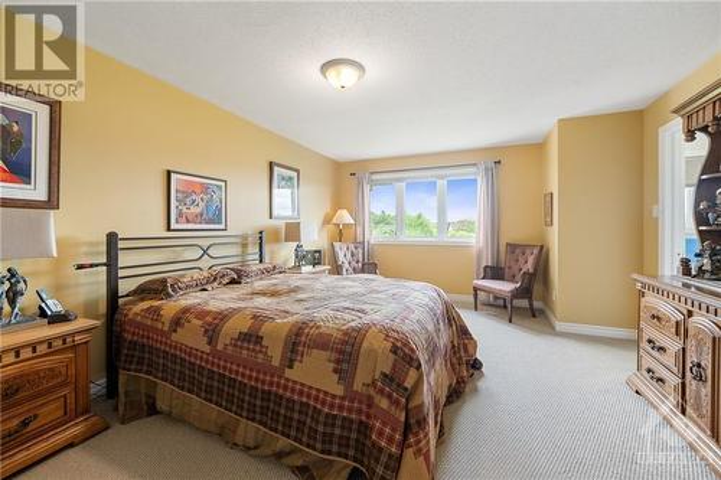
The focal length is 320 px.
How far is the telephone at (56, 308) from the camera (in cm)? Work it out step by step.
Edges: (36, 290), (74, 320)
Physical size across the view ≈ 28.3 cm
Size in pixels = √((74 − 36)² + (320 − 290)²) = 48 px
Depth = focal length × physical size ÷ size in pixels = 320 × 28.3 ÷ 48 = 188.7 cm
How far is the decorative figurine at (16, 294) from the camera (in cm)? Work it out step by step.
Edges: (13, 266), (14, 322)
Physical size across the view ≈ 29.9 cm
Size in pixels = √((14 − 13)² + (322 − 266)²) = 56 px
Depth = focal length × physical size ÷ size in pixels = 320 × 29.9 ÷ 56 = 170.9 cm
